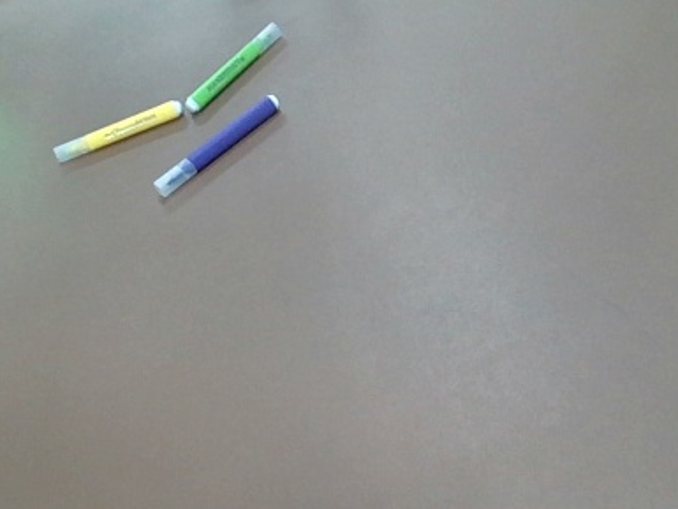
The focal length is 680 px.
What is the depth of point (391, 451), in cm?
35.8
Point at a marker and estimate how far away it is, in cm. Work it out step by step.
Position in the image: (265, 110)
Edges: (159, 189), (277, 100)
Span in the image = √((277 - 159)² + (189 - 100)²) = 148 px
Actual span ≈ 13.0 cm
Depth = focal length × actual span / span in the image = 680 × 13.0 / 148 = 59.7 cm
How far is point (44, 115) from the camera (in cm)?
73.9
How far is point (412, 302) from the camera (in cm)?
41.7
